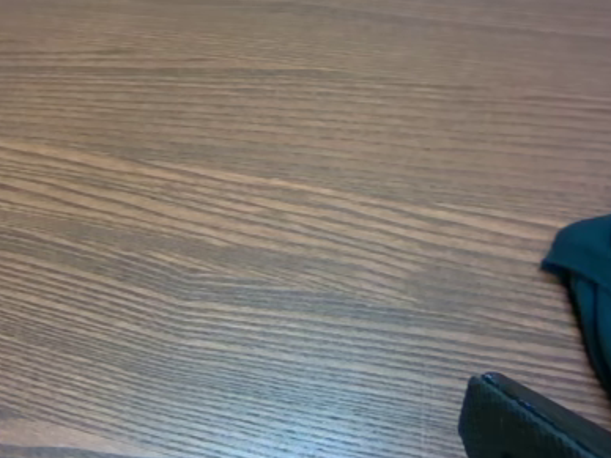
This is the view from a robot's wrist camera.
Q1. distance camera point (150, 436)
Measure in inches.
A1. ~8.1 inches.

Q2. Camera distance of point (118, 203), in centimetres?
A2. ~28.6 centimetres.

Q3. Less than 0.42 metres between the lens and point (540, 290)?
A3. Yes.

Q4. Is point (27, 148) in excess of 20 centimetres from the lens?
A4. Yes.

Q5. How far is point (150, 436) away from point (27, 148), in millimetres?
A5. ~210 millimetres.

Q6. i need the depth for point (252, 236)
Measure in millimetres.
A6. ~278 millimetres.

